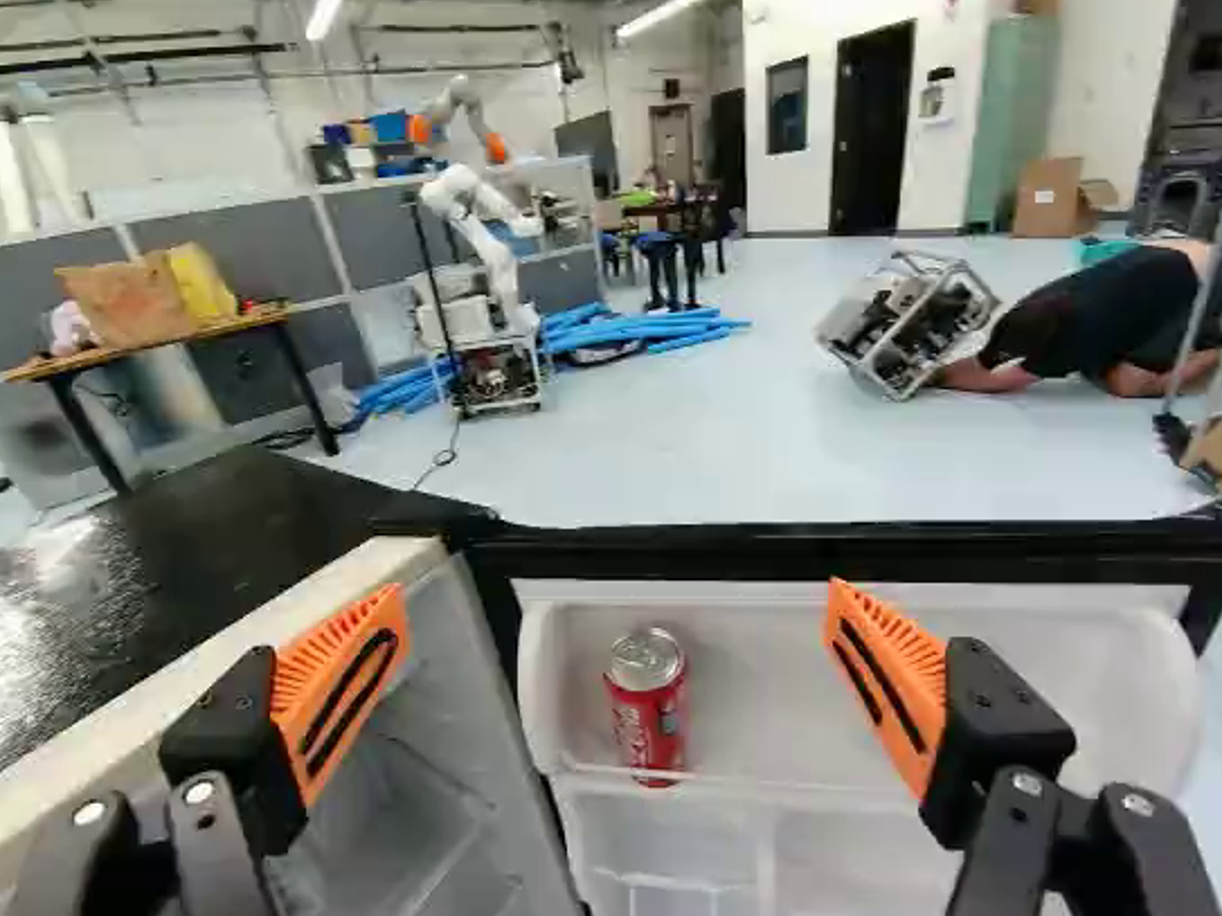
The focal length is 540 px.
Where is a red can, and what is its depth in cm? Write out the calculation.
Location: (644, 712)
Edges: (639, 769), (647, 628)
Size in the image = sqrt((647 - 639)^2 + (769 - 628)^2) = 141 px
Actual size: about 9.8 cm
Depth = focal length * actual size / size in the image = 540 * 9.8 / 141 = 37.5 cm
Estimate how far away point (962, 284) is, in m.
2.225
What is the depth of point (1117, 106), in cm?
480.2
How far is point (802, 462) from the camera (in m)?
2.044
